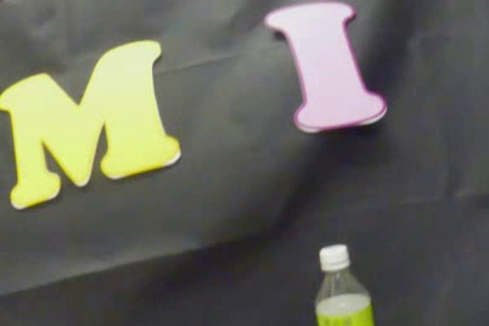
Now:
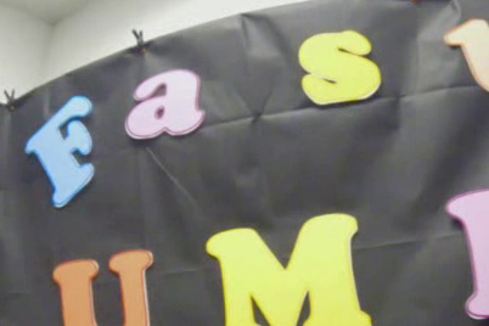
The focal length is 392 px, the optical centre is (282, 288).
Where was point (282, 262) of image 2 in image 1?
[75, 98]
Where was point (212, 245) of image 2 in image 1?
[3, 99]
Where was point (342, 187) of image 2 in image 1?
[146, 19]
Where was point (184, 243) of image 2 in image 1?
out of view
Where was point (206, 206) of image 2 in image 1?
[0, 65]
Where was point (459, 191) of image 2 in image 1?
[281, 6]
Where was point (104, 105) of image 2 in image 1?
out of view
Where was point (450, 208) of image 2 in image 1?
[270, 21]
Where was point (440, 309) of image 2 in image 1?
[262, 123]
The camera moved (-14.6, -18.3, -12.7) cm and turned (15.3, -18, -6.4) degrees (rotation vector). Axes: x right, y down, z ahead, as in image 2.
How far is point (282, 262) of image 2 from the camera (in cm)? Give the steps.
Match in image 1: (75, 98)
Lens distortion: too large to triangulate
Estimated depth: about 90.1 cm
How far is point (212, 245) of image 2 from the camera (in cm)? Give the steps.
Match in image 1: (3, 99)
Lens distortion: too large to triangulate
Estimated depth: about 93.5 cm
